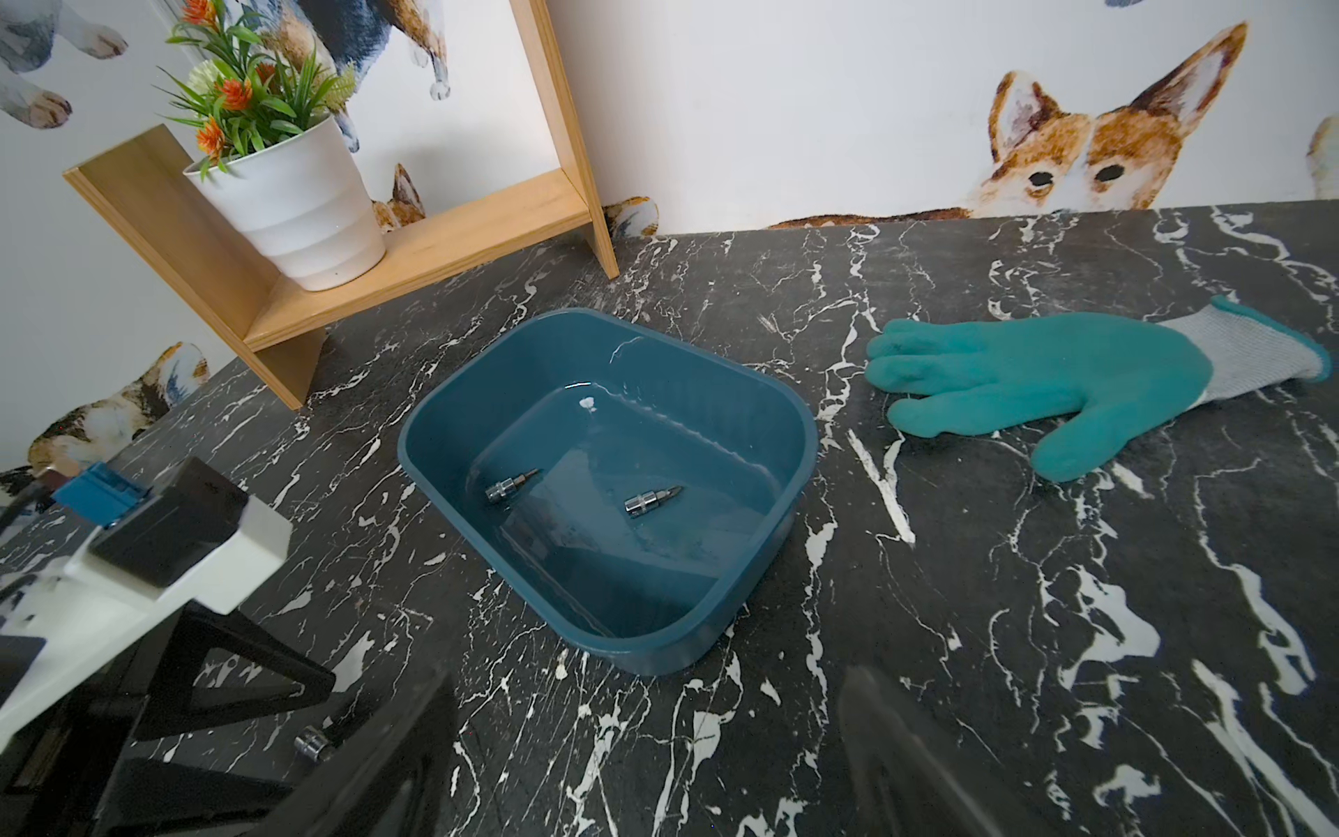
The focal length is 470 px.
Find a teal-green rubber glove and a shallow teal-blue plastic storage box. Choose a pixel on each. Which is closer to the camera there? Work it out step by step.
Teal-green rubber glove: at (1118, 370), depth ≈ 27.0 cm
Shallow teal-blue plastic storage box: at (588, 399), depth ≈ 38.2 cm
Compare the depths: 27.0 < 38.2
Closer to the camera: teal-green rubber glove
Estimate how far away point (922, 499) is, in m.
0.266
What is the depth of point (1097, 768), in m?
0.179
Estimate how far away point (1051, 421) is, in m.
0.279
